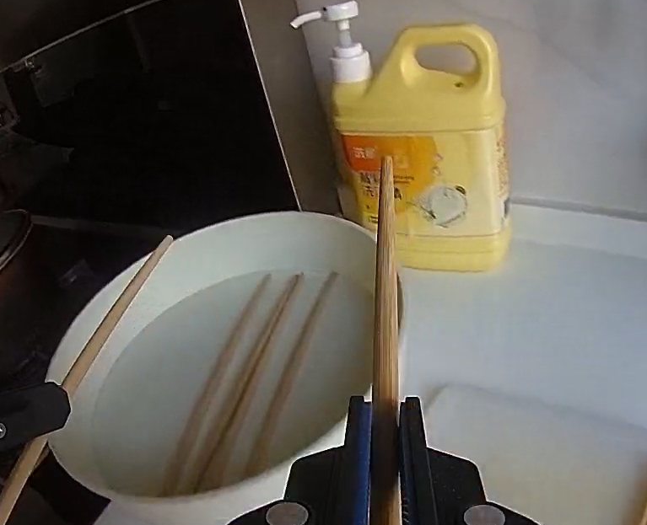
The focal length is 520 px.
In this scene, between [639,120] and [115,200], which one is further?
[115,200]

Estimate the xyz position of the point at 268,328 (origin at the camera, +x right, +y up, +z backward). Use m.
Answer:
(-0.045, -0.054, -0.423)

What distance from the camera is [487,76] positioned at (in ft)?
1.151

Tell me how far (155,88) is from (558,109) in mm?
401

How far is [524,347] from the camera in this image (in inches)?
14.63

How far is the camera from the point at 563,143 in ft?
1.367

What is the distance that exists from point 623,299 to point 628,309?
13 millimetres

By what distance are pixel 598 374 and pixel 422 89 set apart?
249 millimetres

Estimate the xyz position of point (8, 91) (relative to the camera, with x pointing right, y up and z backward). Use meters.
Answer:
(-0.518, 0.282, -0.698)

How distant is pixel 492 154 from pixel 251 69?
0.222m

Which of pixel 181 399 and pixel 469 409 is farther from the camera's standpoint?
pixel 181 399

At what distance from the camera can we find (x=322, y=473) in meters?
0.091

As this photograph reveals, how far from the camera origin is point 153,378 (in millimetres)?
412

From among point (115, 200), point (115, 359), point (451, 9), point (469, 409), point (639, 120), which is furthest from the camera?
point (115, 200)

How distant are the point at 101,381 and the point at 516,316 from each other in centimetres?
36.2

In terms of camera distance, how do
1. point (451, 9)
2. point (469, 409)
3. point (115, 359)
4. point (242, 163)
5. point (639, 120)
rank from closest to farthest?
1. point (469, 409)
2. point (639, 120)
3. point (451, 9)
4. point (115, 359)
5. point (242, 163)

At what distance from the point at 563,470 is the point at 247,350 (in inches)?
9.99

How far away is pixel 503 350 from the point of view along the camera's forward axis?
0.375m

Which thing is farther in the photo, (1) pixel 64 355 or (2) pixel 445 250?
(2) pixel 445 250

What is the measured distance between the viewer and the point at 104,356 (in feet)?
1.420

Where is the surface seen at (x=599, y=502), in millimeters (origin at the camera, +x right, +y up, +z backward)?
(157, -138, -245)

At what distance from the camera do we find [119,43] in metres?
0.503

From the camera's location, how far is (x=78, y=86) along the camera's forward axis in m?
0.590
